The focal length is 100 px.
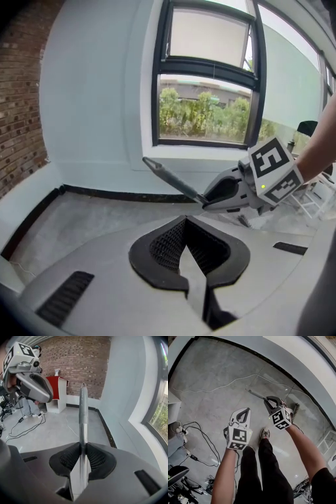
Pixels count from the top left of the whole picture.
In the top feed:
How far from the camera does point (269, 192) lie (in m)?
0.086

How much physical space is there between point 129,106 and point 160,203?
70.1 centimetres

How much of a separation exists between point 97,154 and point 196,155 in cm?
68.9

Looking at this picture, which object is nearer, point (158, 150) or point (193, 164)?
point (193, 164)

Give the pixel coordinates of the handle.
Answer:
[168, 175]

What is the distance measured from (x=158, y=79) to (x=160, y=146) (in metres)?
0.528

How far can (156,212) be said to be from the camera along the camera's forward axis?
2.281 feet

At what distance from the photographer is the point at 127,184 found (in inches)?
28.53

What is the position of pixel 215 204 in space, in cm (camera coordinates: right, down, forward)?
(9.4, 7.6, 17.8)

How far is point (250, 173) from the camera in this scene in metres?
0.136

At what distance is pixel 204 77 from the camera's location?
1.965 ft

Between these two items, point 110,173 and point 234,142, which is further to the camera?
point 234,142

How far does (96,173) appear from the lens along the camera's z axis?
2.350 feet

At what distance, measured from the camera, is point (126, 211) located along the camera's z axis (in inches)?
27.80

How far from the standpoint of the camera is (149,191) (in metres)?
0.732

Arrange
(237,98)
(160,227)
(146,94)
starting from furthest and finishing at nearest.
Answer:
(237,98), (146,94), (160,227)

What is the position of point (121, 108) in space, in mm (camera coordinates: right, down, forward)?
(-269, -326, 492)

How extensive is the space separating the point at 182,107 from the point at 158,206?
838 millimetres
